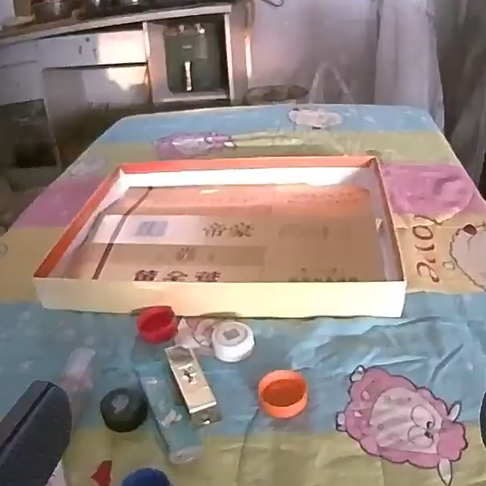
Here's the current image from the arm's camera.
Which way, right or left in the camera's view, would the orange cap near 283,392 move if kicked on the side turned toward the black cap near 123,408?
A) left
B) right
B
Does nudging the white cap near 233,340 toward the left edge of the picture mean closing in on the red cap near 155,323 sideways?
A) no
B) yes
B
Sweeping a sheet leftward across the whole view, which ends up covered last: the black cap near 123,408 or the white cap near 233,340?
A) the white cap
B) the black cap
B
